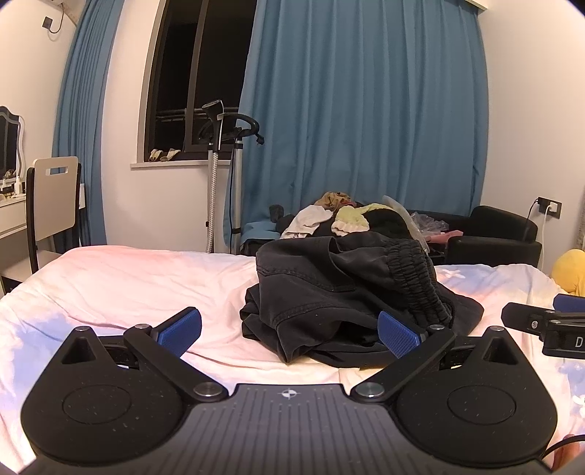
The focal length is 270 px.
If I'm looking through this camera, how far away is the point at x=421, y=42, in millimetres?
Its depth is about 1307 millimetres.
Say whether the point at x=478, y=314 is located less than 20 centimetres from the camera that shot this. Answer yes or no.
No
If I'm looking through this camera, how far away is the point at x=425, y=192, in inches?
Somewhere near 64.3 inches.
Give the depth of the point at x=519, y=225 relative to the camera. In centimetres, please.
Somewhere near 117.6 centimetres.
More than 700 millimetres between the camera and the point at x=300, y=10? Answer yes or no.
Yes
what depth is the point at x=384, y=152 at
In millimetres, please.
It's 1513 millimetres away.
